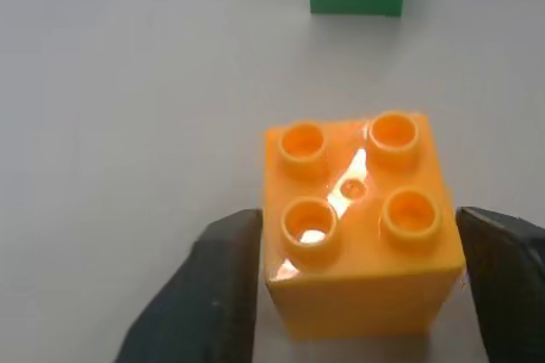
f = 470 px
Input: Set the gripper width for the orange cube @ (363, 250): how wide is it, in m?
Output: 0.033 m
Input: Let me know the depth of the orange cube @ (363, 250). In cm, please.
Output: 8.0 cm
